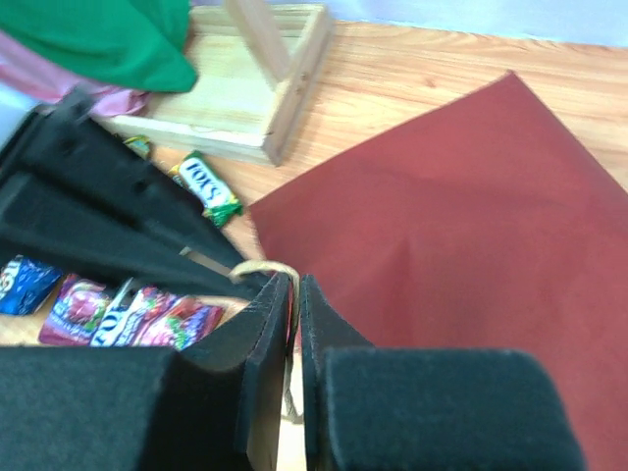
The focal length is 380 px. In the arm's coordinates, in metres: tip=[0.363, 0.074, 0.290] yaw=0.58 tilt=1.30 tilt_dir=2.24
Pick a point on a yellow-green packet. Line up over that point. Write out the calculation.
Yellow-green packet: pixel (192, 174)
Spot straight below the gripper: (378, 357)
Offset right in the picture ≈ -0.236 m
Offset up in the picture ≈ 0.244 m
Picture right, in the arm's axes = (cos(yaw), sin(yaw)) = (cos(0.58), sin(0.58)) = (0.836, 0.548)
Picture up, in the arm's axes = (-sin(yaw), cos(yaw)) = (-0.548, 0.836)
Move = offset right × picture right + offset up × picture up = -0.236 × (0.836, 0.548) + 0.244 × (-0.548, 0.836) = (-0.331, 0.075) m
New position = tip + move = (0.363, 0.074) + (-0.331, 0.075) = (0.032, 0.149) m
Distance to move = √((-0.331)² + 0.075²) = 0.339 m
Lined up already (within 0.02 m)? 0.339 ≥ 0.02, so no
